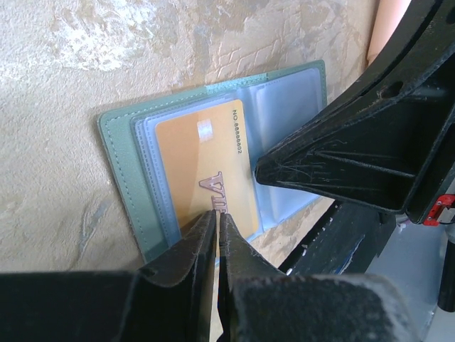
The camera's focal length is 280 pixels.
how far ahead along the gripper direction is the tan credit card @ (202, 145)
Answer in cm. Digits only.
2.7

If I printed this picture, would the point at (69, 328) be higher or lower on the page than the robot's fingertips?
lower

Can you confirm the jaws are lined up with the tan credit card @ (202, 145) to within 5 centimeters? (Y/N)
Y

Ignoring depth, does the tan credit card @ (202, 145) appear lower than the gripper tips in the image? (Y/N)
N

